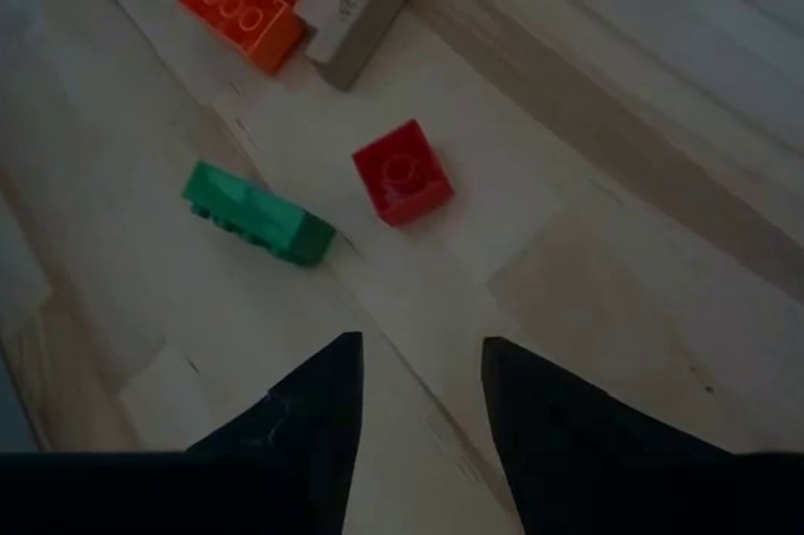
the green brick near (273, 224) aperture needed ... 0.9 inches
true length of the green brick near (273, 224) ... 2.8 inches
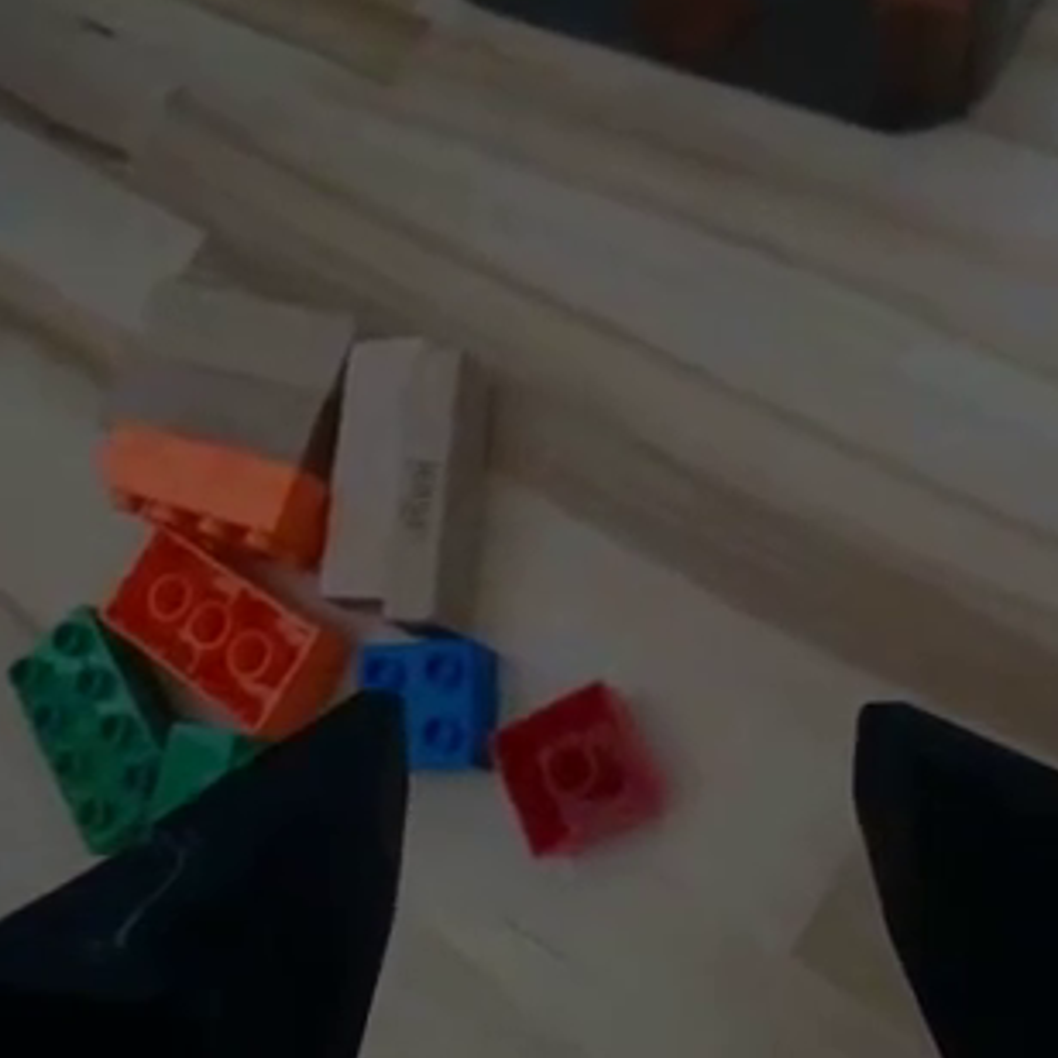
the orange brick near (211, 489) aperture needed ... 1.0 inches
